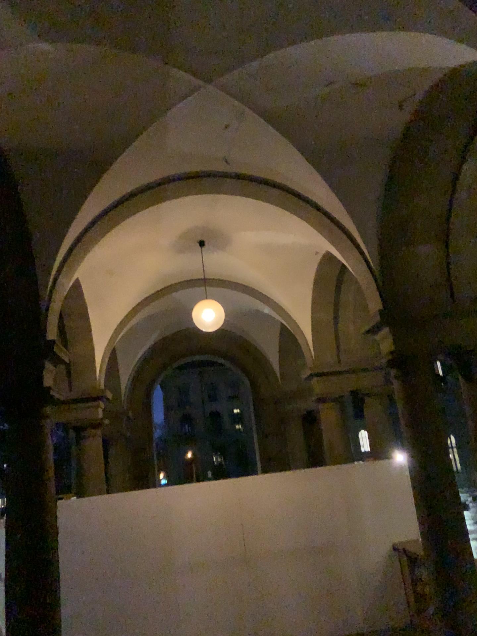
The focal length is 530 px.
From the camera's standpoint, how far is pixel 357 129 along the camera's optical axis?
14.8 ft

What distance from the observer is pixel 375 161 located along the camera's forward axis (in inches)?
191

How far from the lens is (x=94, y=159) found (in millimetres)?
4602

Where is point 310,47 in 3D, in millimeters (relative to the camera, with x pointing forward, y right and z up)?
(3707, 512, 1849)

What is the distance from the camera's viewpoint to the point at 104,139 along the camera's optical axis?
4.42m

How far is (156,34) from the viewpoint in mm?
3484

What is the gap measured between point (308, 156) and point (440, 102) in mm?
1274

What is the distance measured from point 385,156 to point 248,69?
1536 mm

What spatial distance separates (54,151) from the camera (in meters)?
4.28

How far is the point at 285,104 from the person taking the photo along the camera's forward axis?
432 cm

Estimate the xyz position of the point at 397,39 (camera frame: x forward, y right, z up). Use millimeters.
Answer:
(3463, 1048, 1776)

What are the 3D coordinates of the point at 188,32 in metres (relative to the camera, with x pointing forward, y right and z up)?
(3.56, -0.33, 1.88)

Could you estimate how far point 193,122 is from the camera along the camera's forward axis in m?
4.52

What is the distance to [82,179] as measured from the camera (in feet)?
15.4
